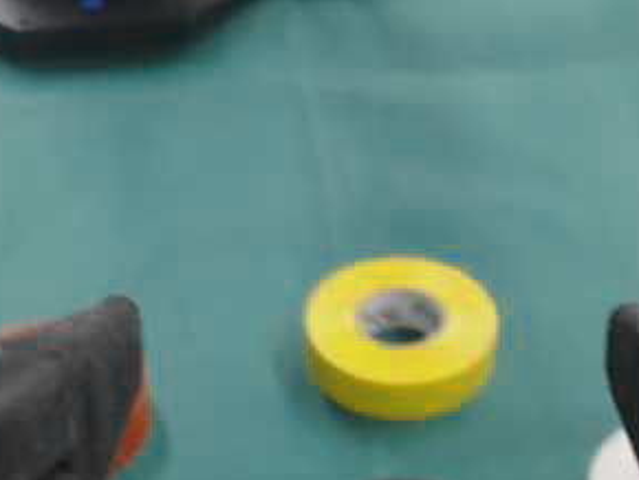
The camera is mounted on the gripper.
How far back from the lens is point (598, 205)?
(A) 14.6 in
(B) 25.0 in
B

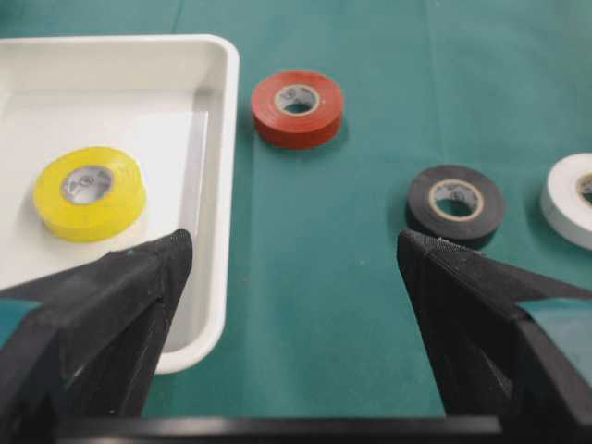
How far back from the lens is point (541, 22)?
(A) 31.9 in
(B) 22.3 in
B

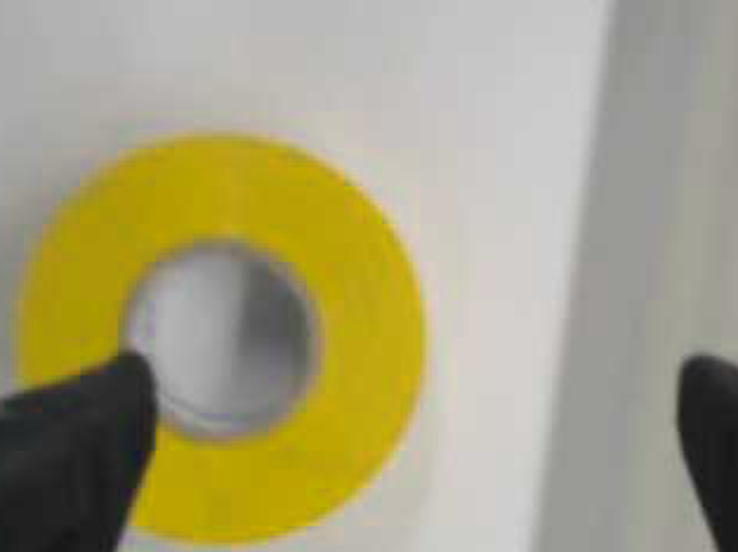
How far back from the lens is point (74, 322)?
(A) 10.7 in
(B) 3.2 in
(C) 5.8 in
A

